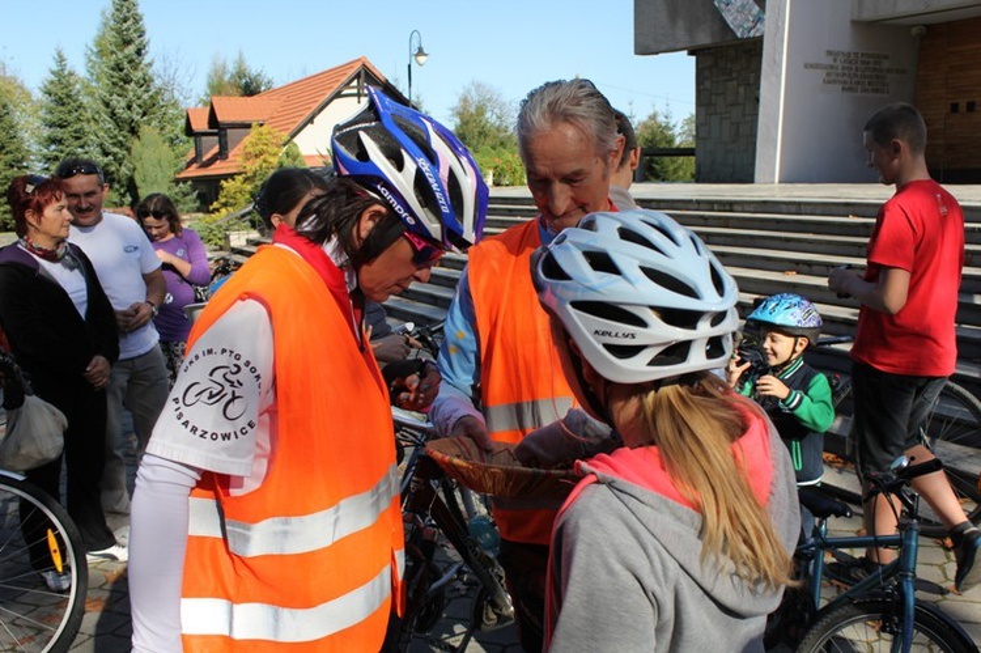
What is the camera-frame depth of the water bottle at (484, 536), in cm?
314.6
